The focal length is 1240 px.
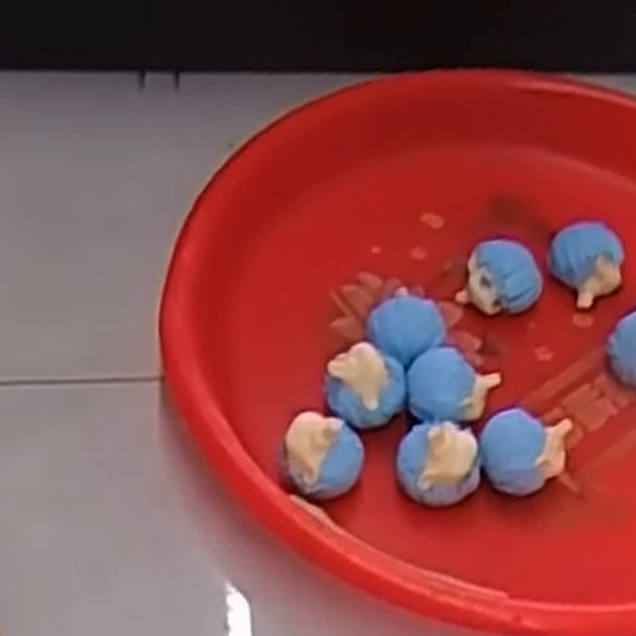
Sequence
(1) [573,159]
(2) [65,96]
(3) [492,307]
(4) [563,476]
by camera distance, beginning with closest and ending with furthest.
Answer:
(4) [563,476], (3) [492,307], (1) [573,159], (2) [65,96]

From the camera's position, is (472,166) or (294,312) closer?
(294,312)

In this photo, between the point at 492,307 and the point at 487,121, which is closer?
the point at 492,307

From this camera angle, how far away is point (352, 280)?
475 millimetres

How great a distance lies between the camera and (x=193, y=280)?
17.21 inches

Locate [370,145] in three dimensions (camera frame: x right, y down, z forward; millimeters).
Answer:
(22, -71, 512)

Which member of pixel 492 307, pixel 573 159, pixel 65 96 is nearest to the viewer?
pixel 492 307

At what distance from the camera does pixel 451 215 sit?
50.5cm

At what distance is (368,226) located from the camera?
1.614ft

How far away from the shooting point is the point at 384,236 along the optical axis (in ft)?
1.609

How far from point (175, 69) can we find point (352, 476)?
8.92 inches

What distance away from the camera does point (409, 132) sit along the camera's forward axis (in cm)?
51.5

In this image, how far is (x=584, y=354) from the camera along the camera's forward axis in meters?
0.460

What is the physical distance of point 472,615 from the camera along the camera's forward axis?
357 mm

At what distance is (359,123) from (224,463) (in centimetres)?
17.7

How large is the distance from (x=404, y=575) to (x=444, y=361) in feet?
0.293

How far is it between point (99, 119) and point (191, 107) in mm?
45

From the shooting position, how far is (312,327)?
0.460m

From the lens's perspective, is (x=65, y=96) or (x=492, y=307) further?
(x=65, y=96)

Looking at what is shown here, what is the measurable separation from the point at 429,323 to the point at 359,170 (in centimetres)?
9.7

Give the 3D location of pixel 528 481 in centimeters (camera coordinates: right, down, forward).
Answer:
(6.9, 5.3, 40.5)

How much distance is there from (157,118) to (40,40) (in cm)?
6.7

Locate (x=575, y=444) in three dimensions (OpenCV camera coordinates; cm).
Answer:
(8.9, 4.3, 42.8)
